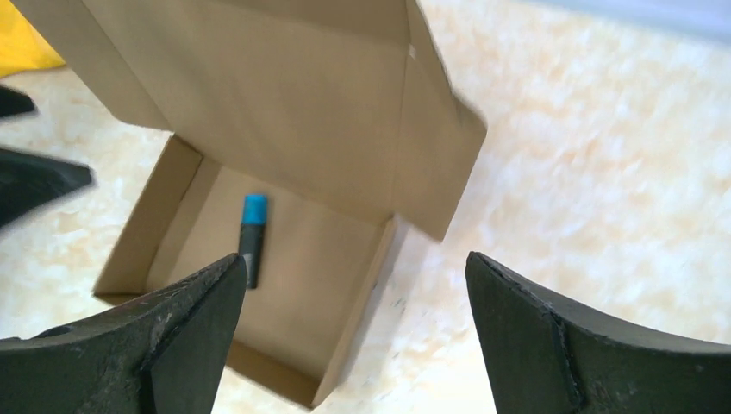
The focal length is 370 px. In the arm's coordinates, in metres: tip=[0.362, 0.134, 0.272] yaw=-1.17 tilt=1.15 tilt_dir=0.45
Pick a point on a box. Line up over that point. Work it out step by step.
Box: pixel (297, 90)
Where the gripper would land: (390, 294)
Offset right in the picture ≈ -0.050 m
Offset up in the picture ≈ 0.128 m
Picture right, in the arm's axes = (cos(yaw), sin(yaw)) = (cos(-1.17), sin(-1.17)) = (0.390, -0.921)
Picture up, in the arm's axes = (-sin(yaw), cos(yaw)) = (0.921, 0.390)
Move = offset right * picture right + offset up * picture up = -0.050 * (0.390, -0.921) + 0.128 * (0.921, 0.390) = (0.098, 0.096) m
Target = tip + move = (0.362, 0.134) + (0.098, 0.096) = (0.460, 0.230) m
Distance to move = sqrt(0.098^2 + 0.096^2) = 0.137 m
Already lined up (within 0.02 m)? 0.137 >= 0.02, so no
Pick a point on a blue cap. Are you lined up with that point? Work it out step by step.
Blue cap: pixel (254, 200)
Where the gripper would land: (390, 294)
Offset right in the picture ≈ -0.149 m
Offset up in the picture ≈ 0.103 m
Picture right, in the arm's axes = (cos(yaw), sin(yaw)) = (cos(-1.17), sin(-1.17)) = (0.390, -0.921)
Picture up, in the arm's axes = (-sin(yaw), cos(yaw)) = (0.921, 0.390)
Move = offset right * picture right + offset up * picture up = -0.149 * (0.390, -0.921) + 0.103 * (0.921, 0.390) = (0.037, 0.177) m
Target = tip + move = (0.362, 0.134) + (0.037, 0.177) = (0.399, 0.311) m
Distance to move = sqrt(0.037^2 + 0.177^2) = 0.181 m
Lined up (within 0.02 m)? 0.181 >= 0.02, so no
